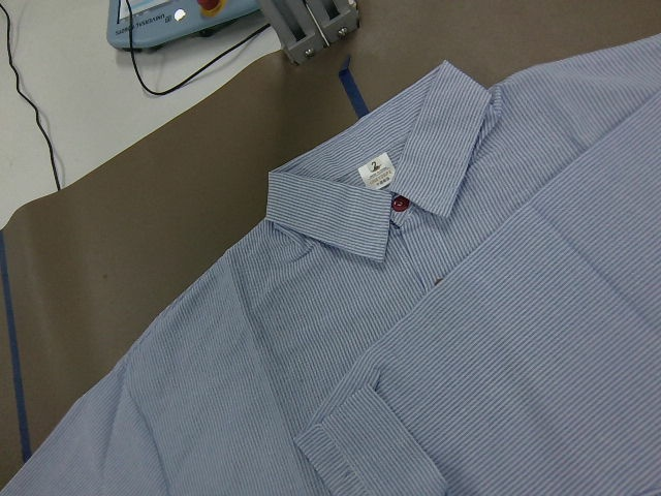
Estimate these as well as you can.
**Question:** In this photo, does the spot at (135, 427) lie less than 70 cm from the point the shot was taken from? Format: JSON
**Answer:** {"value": true}

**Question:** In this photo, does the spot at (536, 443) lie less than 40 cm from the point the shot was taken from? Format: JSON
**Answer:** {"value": true}

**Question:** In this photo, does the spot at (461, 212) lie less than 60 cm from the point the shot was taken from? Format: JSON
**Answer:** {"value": true}

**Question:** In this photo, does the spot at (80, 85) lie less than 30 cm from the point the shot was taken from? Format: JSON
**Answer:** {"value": false}

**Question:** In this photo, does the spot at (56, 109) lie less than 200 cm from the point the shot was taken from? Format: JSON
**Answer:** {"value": true}

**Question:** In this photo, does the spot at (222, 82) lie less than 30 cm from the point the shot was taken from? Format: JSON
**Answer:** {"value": false}

